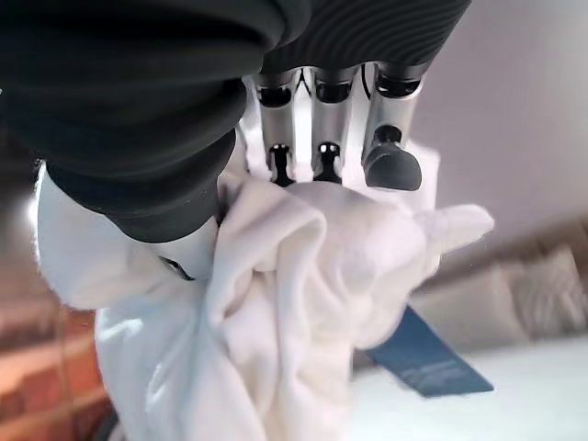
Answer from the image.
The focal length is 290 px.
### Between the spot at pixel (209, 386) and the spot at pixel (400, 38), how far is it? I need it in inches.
4.9

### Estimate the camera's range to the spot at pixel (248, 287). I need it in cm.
10.5

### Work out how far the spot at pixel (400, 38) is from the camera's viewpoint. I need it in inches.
3.4

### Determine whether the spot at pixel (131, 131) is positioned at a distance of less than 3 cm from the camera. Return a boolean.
False

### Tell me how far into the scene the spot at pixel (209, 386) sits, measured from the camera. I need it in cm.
9.7

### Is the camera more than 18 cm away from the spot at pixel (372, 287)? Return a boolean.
False

